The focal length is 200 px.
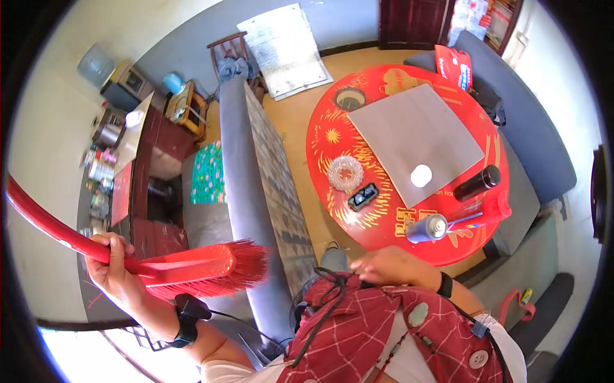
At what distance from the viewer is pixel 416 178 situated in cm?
58.4

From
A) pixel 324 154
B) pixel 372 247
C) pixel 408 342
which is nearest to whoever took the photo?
pixel 408 342

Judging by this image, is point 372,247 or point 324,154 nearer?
point 372,247

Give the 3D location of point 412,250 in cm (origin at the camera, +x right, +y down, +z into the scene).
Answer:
(34.4, 18.7, 55.8)

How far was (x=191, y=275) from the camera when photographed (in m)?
0.24

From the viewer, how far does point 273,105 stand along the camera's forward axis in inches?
82.08

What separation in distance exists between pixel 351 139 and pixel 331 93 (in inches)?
10.35

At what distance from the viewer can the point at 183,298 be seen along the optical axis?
0.23 m

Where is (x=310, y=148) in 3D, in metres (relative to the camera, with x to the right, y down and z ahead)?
(0.009, -0.173, 0.748)

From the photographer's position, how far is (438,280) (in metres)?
0.27

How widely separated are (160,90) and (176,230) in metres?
1.42

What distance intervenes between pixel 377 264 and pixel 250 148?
57.4cm

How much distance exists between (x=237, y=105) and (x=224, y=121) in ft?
0.28

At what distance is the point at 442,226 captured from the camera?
37.8 cm

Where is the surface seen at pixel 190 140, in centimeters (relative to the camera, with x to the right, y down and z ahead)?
(-95.8, -42.9, 136.1)

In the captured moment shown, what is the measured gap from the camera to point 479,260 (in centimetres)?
80.0

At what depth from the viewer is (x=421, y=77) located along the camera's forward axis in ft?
2.42

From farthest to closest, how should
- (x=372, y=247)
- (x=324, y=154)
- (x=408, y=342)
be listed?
(x=324, y=154)
(x=372, y=247)
(x=408, y=342)

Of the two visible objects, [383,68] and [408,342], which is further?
[383,68]

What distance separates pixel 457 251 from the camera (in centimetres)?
51.1

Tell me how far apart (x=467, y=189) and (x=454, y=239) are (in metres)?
0.19

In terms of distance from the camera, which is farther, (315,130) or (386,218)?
(315,130)

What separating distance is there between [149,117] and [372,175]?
1384mm
